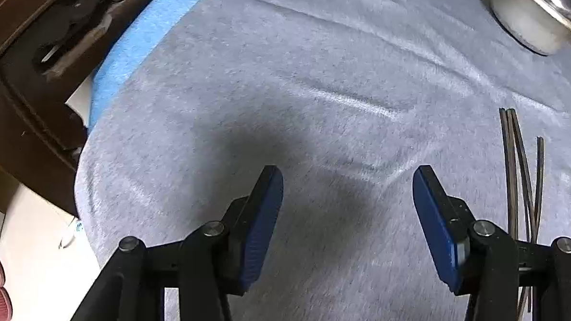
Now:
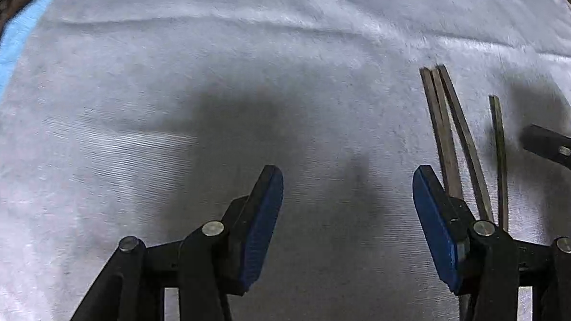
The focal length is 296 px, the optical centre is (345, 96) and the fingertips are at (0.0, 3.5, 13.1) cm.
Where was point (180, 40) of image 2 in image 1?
[355, 43]
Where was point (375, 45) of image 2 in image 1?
[475, 87]
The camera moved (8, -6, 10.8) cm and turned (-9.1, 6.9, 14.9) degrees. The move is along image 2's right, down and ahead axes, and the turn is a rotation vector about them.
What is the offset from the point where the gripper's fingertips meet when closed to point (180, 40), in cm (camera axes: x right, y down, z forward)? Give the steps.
In image 1: (355, 43)
Lens distortion: too large to triangulate
Depth ≈ 20.1 cm
Right of the camera ≈ -12.8 cm
Down from the camera ≈ -4.3 cm
Offset = (right, down, depth) - fingertips = (-12.8, -4.3, 20.1) - (0.0, 3.5, 13.1) = (-12.8, -7.8, 7.0) cm
If I closed now, would that point be between the fingertips? no
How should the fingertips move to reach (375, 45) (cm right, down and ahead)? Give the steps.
In image 1: (475, 87)
Lens distortion: too large to triangulate
Depth ≈ 24.1 cm
Right of the camera = (x - centre x) * depth / focal length = (375 - 345) * 24.1 / 296 = 2.4 cm
Down from the camera = (y - centre y) * depth / focal length = (45 - 96) * 24.1 / 296 = -4.2 cm
Offset = (right, down, depth) - fingertips = (2.4, -4.2, 24.1) - (0.0, 3.5, 13.1) = (2.4, -7.7, 11.0) cm
If I closed now, would that point be between the fingertips? no
